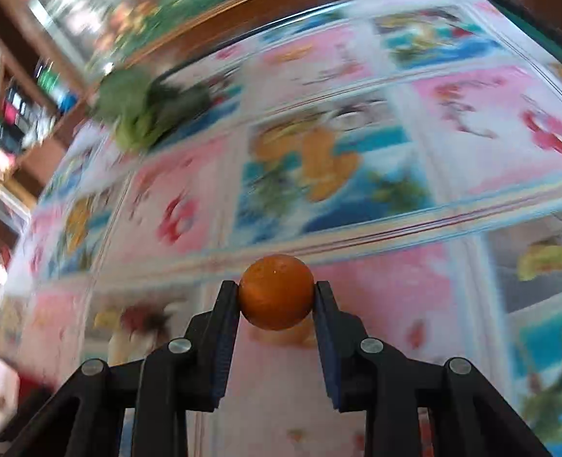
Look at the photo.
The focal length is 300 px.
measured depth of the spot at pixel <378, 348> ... 79 mm
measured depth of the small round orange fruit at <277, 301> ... 107 mm
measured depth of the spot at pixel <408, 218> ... 155 mm
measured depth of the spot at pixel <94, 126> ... 512 mm
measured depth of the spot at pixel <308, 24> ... 334 mm
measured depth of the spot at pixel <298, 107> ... 251 mm
